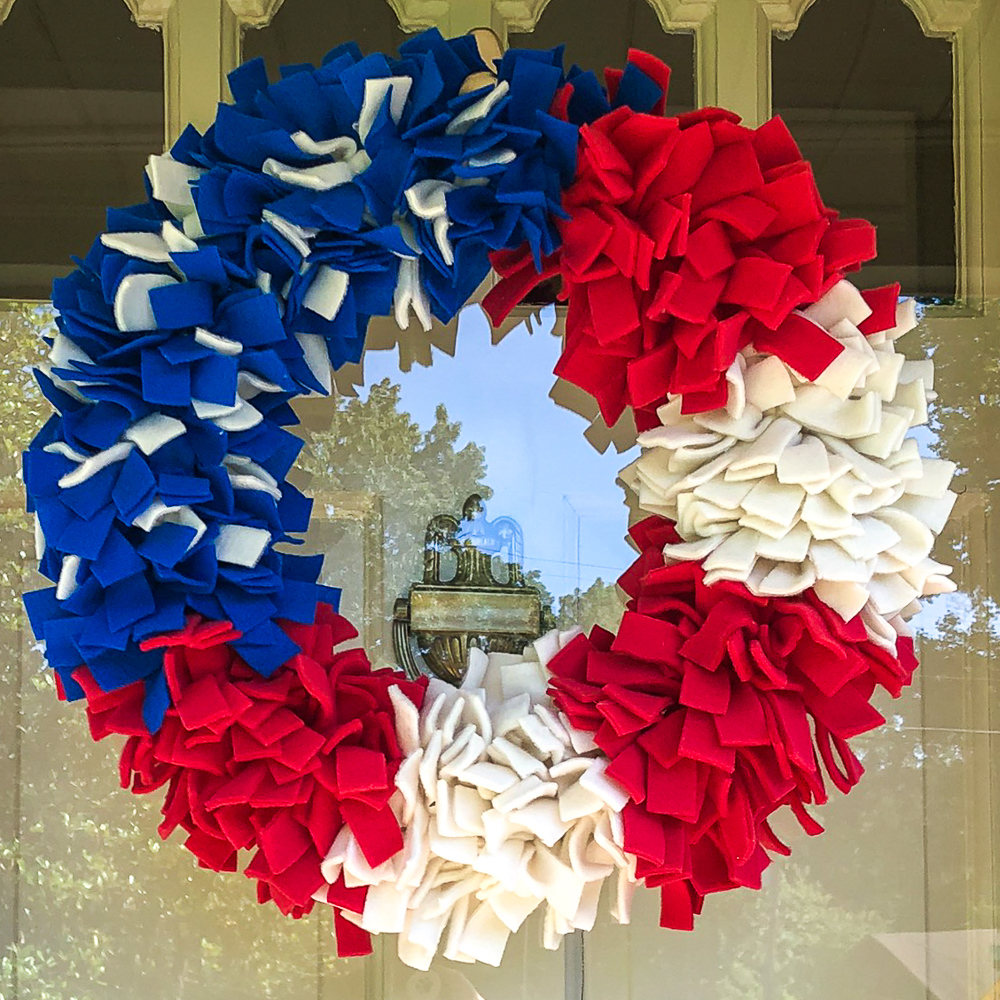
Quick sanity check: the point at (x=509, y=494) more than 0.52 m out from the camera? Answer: Yes.
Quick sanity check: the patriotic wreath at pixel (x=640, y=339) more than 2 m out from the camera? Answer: No.
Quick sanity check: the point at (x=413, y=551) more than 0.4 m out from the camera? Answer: Yes.
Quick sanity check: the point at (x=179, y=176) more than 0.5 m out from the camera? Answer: Yes.
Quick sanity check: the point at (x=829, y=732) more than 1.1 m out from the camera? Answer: No.
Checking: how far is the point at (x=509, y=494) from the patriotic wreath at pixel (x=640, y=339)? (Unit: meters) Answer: 0.184
